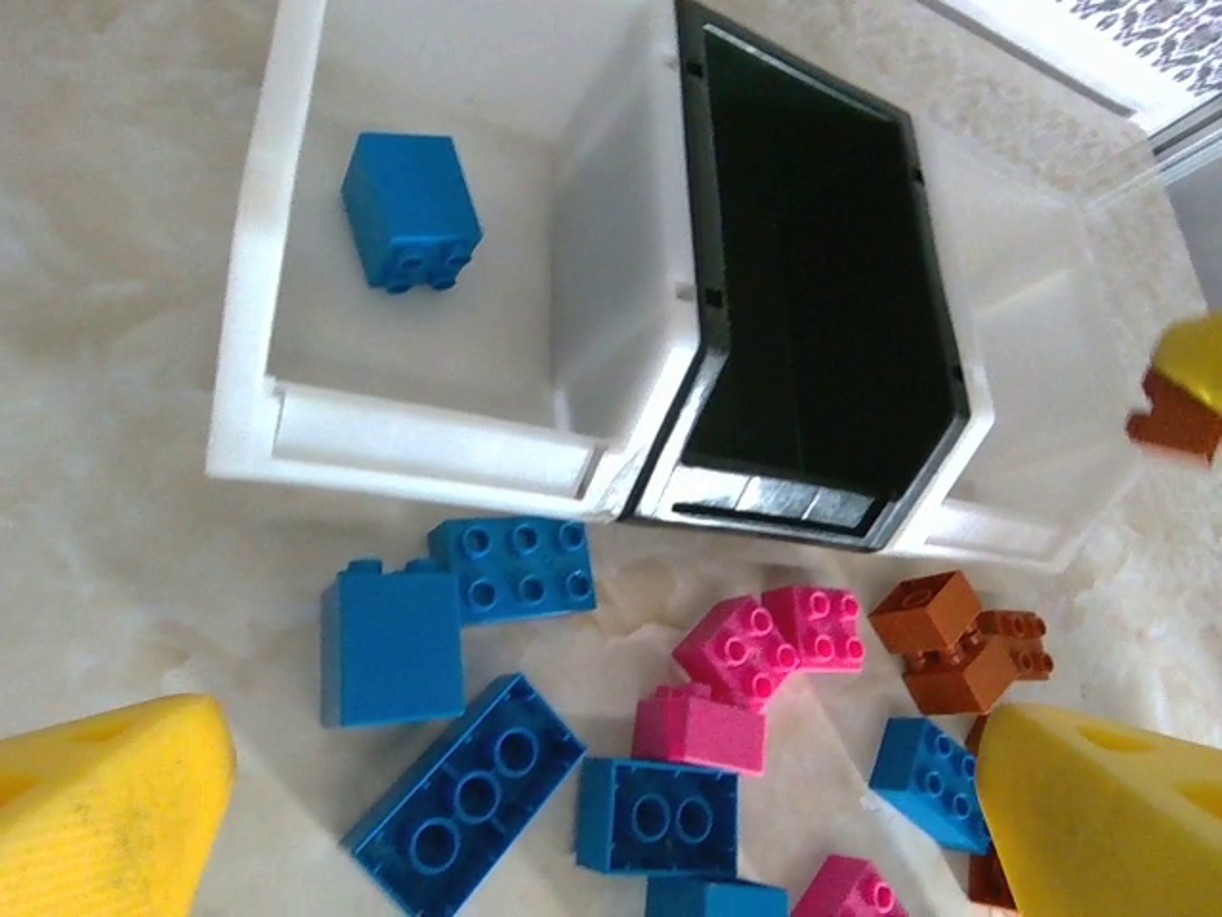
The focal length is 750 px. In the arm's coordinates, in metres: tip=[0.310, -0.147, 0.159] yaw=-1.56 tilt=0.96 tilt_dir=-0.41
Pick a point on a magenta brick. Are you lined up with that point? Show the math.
Magenta brick: at (684, 726)
Spot straight below the gripper: (340, 754)
Gap right in the image ≈ 0.095 m
Gap up in the image ≈ 0.009 m
Image right, in the arm's axes = (cos(yaw), sin(yaw)) = (cos(-1.56), sin(-1.56)) = (0.011, -1.000)
Image up, in the arm's axes = (-sin(yaw), cos(yaw)) = (1.000, 0.011)
Move = gap right × image right + gap up × image up = 0.095 × (0.011, -1.000) + 0.009 × (1.000, 0.011) = (0.010, -0.095) m
New position = tip + move = (0.310, -0.147) + (0.010, -0.095) = (0.320, -0.242) m
Length of the move = √(0.010² + (-0.095)²) = 0.096 m
Lined up (within 0.02 m)? 0.096 ≥ 0.02, so no
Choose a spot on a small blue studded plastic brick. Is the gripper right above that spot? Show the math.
Small blue studded plastic brick: at (923, 774)
Spot straight below the gripper: (340, 754)
Gap right in the image ≈ 0.213 m
Gap up in the image ≈ -0.005 m
Image right, in the arm's axes = (cos(yaw), sin(yaw)) = (cos(-1.56), sin(-1.56)) = (0.011, -1.000)
Image up, in the arm's axes = (-sin(yaw), cos(yaw)) = (1.000, 0.011)
Move = gap right × image right + gap up × image up = 0.213 × (0.011, -1.000) + (-0.005) × (1.000, 0.011) = (-0.003, -0.213) m
New position = tip + move = (0.310, -0.147) + (-0.003, -0.213) = (0.307, -0.360) m
Length of the move = √((-0.003)² + (-0.213)²) = 0.213 m
Lined up (within 0.02 m)? 0.213 ≥ 0.02, so no
